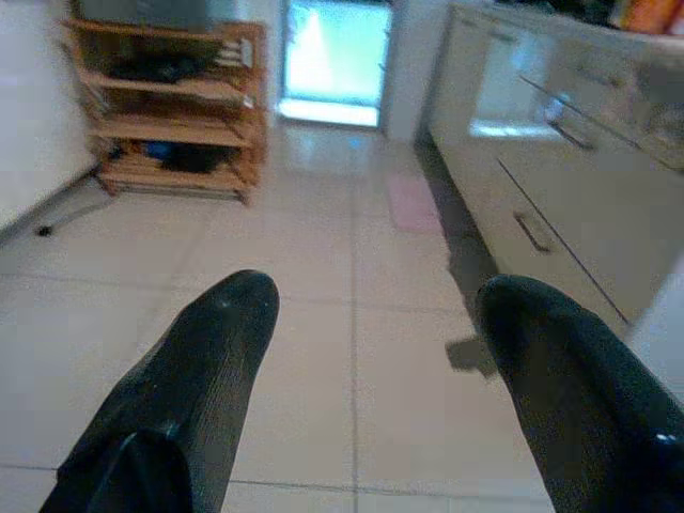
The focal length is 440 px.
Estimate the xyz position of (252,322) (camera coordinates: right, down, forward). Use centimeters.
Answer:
(-1.9, 1.4, 8.9)

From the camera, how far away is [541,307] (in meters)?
0.082

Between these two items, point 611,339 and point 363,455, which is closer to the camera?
point 611,339

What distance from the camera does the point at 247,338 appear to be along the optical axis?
0.278ft

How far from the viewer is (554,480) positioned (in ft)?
0.250

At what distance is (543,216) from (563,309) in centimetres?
106.9

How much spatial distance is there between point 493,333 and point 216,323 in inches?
2.40

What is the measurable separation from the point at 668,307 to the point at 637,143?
0.919ft

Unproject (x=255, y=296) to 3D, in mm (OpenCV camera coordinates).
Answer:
(-19, 9, 93)

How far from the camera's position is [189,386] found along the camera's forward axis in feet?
0.206

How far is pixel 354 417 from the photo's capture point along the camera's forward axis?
0.930 meters

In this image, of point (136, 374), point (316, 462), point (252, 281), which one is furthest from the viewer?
point (316, 462)

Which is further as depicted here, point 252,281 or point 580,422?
point 252,281

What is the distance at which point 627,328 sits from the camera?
0.754 meters

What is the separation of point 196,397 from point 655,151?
84.4 cm

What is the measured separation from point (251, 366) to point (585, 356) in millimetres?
62

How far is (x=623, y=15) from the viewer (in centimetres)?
86.9

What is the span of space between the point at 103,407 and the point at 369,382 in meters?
0.988

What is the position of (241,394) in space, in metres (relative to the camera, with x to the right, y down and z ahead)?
(-0.020, 0.027, 0.084)

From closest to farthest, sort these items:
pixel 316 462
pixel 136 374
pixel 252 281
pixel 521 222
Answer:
1. pixel 136 374
2. pixel 252 281
3. pixel 316 462
4. pixel 521 222

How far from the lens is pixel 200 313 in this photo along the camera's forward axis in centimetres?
7.9

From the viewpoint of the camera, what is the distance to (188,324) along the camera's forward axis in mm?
75

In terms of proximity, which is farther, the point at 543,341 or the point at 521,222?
the point at 521,222
